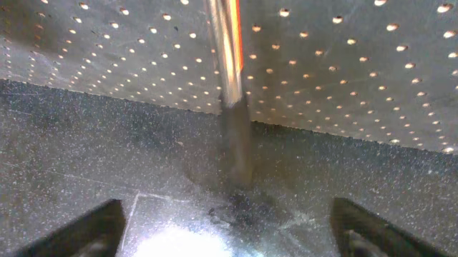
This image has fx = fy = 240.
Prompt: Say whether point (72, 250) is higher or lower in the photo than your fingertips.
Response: lower

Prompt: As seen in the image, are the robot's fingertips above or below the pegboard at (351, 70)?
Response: below

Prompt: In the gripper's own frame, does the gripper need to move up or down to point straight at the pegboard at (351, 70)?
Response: up

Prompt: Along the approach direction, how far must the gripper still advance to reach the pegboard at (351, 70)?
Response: approximately 3.1 inches

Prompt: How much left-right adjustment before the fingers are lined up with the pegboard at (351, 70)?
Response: right 3.0 inches

